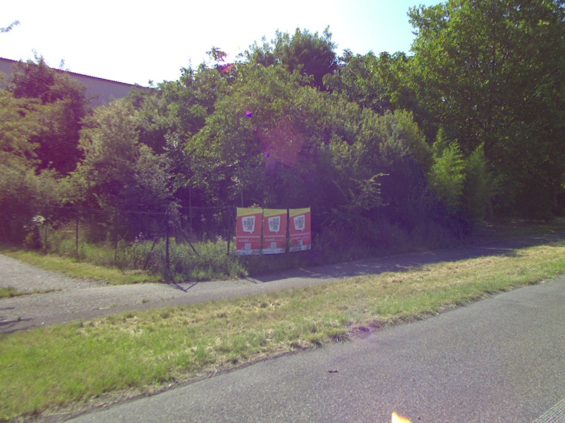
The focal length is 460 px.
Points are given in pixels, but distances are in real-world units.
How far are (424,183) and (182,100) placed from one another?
1301 cm

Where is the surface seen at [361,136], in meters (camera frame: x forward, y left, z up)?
(17.78, -3.11, 2.84)

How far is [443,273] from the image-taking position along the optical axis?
9.78 meters

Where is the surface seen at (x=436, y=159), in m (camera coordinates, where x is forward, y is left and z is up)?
(19.09, -6.47, 2.12)

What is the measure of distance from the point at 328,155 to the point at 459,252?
5692 mm

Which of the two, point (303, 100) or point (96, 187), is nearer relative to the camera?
point (303, 100)

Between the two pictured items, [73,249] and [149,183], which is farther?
[149,183]

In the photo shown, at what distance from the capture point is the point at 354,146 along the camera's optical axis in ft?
56.0

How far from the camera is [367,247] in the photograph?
14992mm

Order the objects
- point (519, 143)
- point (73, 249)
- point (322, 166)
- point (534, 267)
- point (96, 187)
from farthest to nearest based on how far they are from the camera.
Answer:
point (519, 143) > point (96, 187) > point (322, 166) > point (73, 249) > point (534, 267)

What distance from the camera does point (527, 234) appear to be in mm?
22812

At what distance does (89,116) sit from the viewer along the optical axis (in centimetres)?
2447

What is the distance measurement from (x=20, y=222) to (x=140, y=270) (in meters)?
9.02

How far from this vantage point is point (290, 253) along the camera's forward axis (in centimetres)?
1288

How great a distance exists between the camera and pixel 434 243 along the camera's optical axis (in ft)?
57.2

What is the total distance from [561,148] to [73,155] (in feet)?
103

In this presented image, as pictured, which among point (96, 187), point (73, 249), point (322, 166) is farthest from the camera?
point (96, 187)

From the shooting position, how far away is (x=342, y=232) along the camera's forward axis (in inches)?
577

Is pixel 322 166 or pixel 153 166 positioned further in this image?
pixel 153 166

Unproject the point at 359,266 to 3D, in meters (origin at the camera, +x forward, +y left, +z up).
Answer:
(12.69, -2.11, -1.45)

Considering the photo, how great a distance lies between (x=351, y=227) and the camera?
593 inches

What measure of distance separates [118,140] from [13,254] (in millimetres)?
6443

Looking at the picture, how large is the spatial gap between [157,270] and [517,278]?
297 inches
